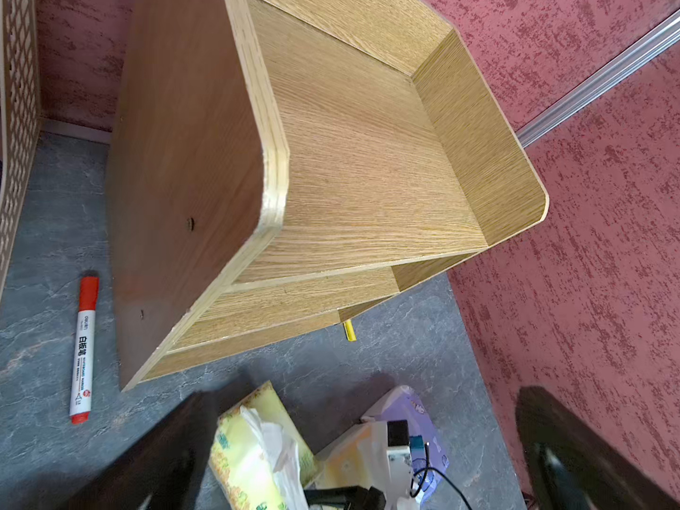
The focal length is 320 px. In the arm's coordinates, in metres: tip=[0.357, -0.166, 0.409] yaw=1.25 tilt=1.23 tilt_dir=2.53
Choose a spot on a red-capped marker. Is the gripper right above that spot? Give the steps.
Red-capped marker: at (82, 381)
Spot straight below the gripper: (136, 464)
Offset right in the image ≈ -0.077 m
Offset up in the image ≈ 0.065 m
Image right, in the arm's axes = (cos(yaw), sin(yaw)) = (cos(1.25), sin(1.25)) = (0.315, 0.949)
Image up, in the arm's axes = (-sin(yaw), cos(yaw)) = (-0.949, 0.315)
Move = offset right * image right + offset up * image up = -0.077 * (0.315, 0.949) + 0.065 * (-0.949, 0.315) = (-0.086, -0.053) m
Goal = tip + move = (0.357, -0.166) + (-0.086, -0.053) = (0.271, -0.219) m
Length of the move = sqrt((-0.086)^2 + (-0.053)^2) = 0.101 m
Lined up (within 0.02 m)? 0.101 >= 0.02, so no
